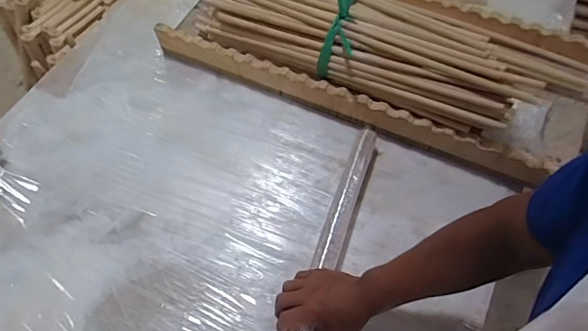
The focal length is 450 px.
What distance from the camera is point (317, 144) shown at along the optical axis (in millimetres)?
876

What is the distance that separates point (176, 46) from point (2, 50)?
1.704 meters

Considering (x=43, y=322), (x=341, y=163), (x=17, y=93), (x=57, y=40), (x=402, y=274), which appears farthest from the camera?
(x=17, y=93)

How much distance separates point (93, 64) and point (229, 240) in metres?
0.541

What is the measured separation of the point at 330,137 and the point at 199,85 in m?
0.303

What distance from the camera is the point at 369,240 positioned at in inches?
30.28

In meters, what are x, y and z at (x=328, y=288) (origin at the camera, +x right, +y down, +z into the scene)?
(0.050, 0.178, 0.648)

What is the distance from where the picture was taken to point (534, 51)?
92.7 centimetres

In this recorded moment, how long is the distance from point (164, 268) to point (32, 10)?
4.321 feet

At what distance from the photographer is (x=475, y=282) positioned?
0.550 metres

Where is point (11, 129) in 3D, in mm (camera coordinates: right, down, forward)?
(-578, -73, 916)

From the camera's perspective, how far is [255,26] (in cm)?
88.6

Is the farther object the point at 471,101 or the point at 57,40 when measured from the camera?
the point at 57,40

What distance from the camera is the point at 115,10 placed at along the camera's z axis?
108.9cm

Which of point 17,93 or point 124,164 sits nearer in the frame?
point 124,164

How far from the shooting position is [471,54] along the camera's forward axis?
777 mm

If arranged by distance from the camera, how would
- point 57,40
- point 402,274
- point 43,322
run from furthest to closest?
point 57,40 → point 43,322 → point 402,274

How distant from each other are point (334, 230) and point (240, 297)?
18.8 cm

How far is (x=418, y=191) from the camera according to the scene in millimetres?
825

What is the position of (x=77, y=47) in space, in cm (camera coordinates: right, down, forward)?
(-50.0, -27.3, 103.4)

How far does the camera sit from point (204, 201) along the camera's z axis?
812 mm

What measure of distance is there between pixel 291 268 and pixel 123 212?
321 mm

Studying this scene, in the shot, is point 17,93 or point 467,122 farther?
point 17,93
